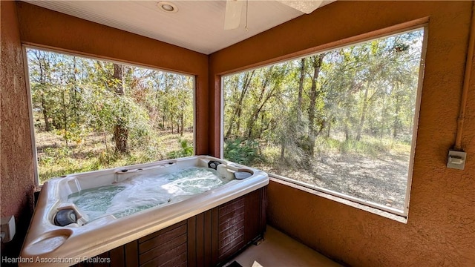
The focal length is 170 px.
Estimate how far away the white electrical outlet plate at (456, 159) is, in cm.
108.5
